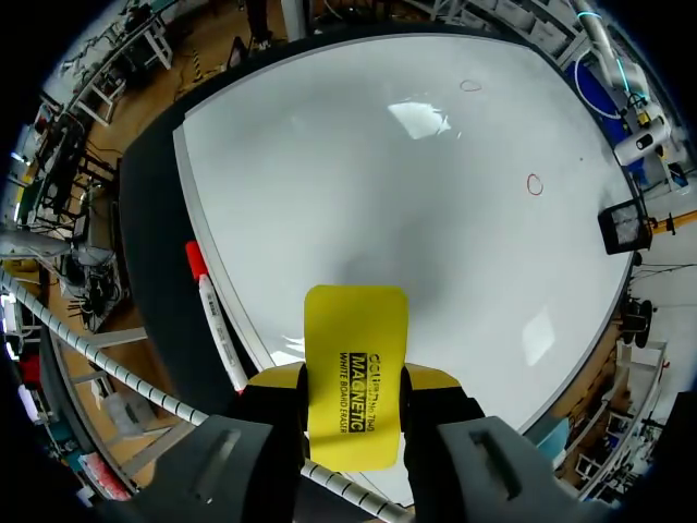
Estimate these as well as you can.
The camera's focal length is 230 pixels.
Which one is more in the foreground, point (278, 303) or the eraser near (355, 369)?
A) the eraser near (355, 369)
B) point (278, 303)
A

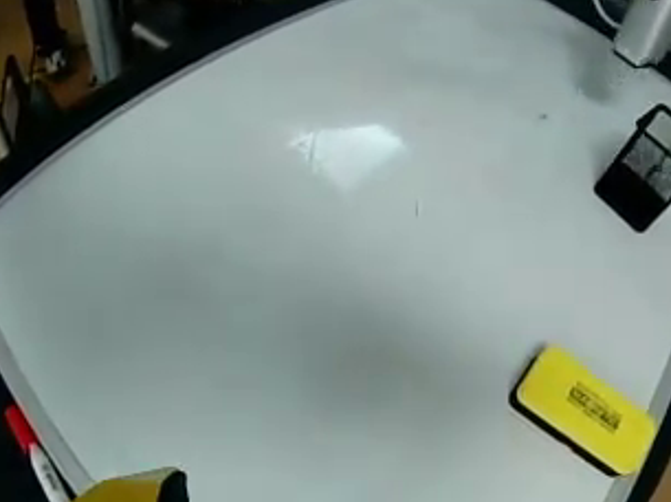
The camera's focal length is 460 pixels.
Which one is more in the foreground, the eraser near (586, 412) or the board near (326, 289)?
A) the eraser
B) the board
A

